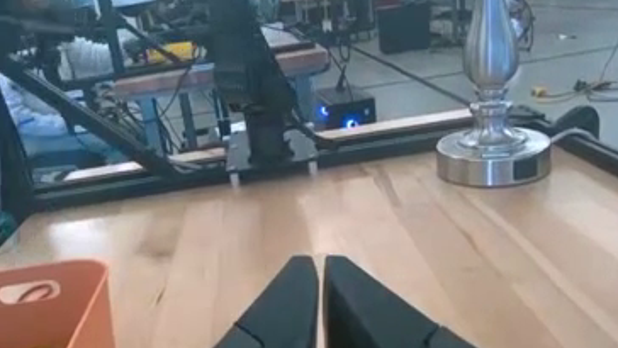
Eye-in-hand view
Input: How far does point 138,318 lie from the point of view of this shot?
(a) 456 millimeters
(b) 936 millimeters
Output: (a)
Input: So how far is point 65,294 from point 236,246?
(a) 443 millimeters
(b) 216 millimeters
(c) 635 millimeters
(d) 309 millimeters
Output: (b)
Input: Quick one: depth of point 17,194?
(a) 732 millimeters
(b) 400 millimeters
Output: (a)
Input: Camera distance of point 65,294?
(a) 1789 millimeters
(b) 831 millimeters
(c) 3848 millimeters
(d) 386 millimeters
Output: (d)
